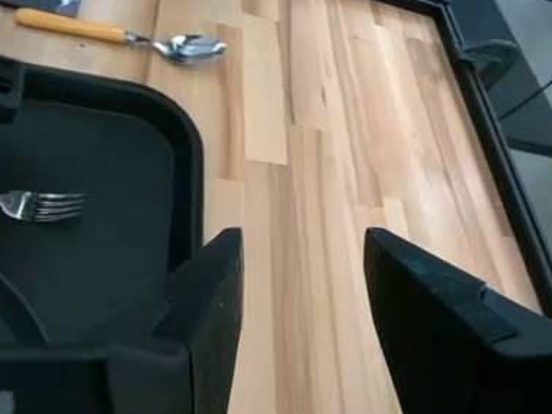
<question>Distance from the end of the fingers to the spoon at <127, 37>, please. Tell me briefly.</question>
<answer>The gap between the jaw tips and the spoon at <127, 37> is about 0.413 m.</answer>
